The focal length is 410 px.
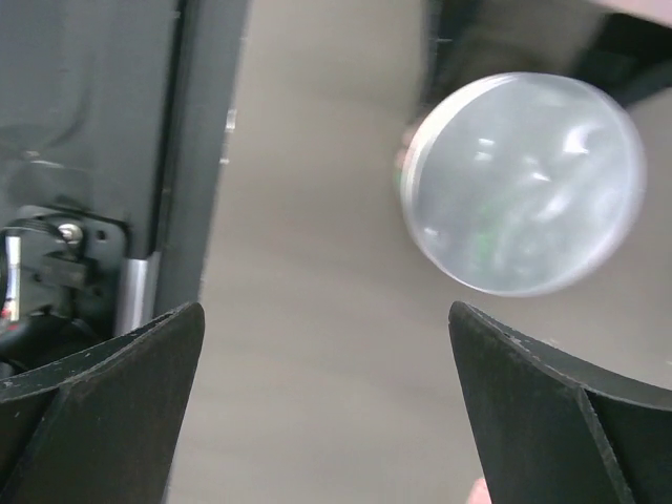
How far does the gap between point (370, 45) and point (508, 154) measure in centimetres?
12.4

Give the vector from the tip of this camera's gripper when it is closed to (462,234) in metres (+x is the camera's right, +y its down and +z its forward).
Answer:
(0.053, -0.028, 0.010)

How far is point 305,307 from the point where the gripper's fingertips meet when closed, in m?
0.133

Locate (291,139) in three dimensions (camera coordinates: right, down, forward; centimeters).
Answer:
(-2.7, -7.0, 24.9)

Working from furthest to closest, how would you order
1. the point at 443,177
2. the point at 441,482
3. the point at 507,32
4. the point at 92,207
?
the point at 441,482
the point at 92,207
the point at 507,32
the point at 443,177

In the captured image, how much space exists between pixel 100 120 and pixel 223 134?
73 mm

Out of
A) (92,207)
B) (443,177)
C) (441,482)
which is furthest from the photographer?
(441,482)

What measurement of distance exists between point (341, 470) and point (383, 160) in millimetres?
236

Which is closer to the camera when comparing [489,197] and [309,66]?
[489,197]

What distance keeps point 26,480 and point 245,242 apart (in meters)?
0.209

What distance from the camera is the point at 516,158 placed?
15.1 centimetres

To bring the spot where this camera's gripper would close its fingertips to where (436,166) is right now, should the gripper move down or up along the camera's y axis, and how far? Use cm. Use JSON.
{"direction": "up", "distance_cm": 5.3}

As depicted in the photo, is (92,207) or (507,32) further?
(92,207)

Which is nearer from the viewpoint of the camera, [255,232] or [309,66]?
[309,66]

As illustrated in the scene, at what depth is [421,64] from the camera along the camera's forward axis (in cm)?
23.4

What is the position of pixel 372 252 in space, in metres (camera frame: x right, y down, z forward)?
(0.023, -0.002, 0.267)

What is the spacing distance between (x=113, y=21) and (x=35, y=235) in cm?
14.4

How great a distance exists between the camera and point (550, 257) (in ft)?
0.525

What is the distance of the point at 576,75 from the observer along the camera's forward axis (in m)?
0.208

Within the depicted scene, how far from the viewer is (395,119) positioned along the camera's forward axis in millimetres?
243

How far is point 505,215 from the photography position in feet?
0.514

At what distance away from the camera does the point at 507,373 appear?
10.1 centimetres

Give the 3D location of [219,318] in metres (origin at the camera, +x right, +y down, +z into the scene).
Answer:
(-0.080, 0.044, 0.285)

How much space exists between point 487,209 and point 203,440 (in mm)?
276

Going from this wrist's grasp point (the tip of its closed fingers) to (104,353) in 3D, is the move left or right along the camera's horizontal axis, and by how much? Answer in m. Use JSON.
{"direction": "left", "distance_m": 0.050}

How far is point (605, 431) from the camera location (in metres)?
0.065

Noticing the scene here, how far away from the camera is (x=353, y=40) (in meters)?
0.232
